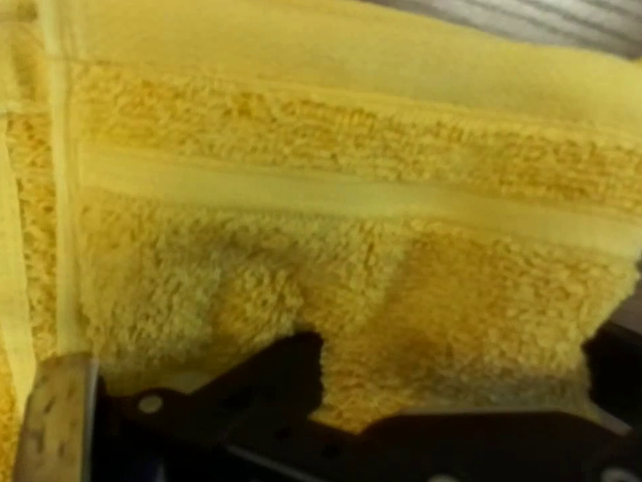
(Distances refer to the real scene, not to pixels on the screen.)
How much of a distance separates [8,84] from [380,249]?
89mm

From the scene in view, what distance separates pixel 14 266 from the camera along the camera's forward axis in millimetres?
116

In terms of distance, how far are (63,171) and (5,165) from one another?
0.013m

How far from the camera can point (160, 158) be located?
11.1cm

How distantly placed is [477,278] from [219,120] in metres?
0.071

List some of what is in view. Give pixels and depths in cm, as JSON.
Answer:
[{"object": "towel", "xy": [346, 134], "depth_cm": 10.9}]

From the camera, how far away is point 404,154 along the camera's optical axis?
0.112m

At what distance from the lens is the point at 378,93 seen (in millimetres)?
109

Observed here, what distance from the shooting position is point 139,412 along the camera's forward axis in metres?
0.094

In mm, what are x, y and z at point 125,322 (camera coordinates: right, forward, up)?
(-46, 117, -19)

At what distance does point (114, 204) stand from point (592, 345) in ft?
0.395

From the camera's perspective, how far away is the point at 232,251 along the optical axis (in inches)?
4.62

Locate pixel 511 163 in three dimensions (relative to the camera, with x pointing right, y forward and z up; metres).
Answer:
(0.045, 0.114, 0.018)

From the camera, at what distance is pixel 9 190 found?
0.369 feet

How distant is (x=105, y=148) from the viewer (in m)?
0.111
